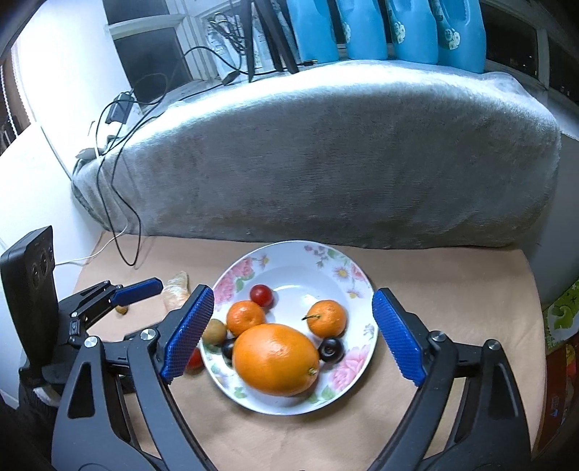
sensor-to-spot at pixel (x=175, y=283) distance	267 mm
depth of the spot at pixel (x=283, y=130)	169 mm
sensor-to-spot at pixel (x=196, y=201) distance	267 mm
